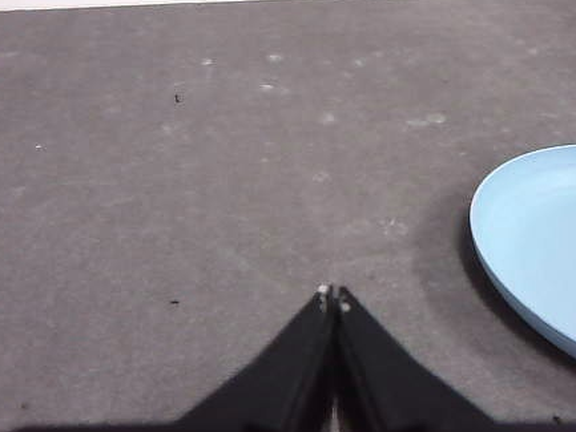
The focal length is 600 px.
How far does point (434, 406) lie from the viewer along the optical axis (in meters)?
0.082

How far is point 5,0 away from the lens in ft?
2.332

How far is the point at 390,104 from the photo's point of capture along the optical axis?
496 mm

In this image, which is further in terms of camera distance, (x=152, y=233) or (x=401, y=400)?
(x=152, y=233)

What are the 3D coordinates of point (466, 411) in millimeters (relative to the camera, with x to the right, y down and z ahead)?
(24, 26, 82)

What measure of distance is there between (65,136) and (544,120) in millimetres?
369

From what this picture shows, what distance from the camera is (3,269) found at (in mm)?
334

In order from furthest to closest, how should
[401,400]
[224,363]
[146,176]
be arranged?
[146,176], [224,363], [401,400]

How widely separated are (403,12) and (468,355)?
53.2 cm

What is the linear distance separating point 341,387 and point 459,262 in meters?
0.233

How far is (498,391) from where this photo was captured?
0.258m

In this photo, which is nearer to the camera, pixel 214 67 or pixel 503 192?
pixel 503 192

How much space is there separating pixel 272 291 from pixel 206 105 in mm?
233

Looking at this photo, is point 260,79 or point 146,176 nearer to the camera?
point 146,176

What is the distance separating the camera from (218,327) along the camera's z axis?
0.966ft

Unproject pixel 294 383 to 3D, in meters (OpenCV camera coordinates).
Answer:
(0.001, 0.024, 0.090)

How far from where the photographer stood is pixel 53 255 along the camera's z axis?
34.2cm

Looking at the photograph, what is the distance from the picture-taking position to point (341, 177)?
15.88 inches

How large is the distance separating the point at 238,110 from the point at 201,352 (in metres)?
0.255

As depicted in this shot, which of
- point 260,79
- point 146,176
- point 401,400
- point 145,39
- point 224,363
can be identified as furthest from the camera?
point 145,39

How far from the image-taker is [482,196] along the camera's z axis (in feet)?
1.123

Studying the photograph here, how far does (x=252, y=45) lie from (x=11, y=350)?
0.412 meters

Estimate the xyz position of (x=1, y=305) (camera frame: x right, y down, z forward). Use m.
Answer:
(-0.140, 0.043, 0.312)
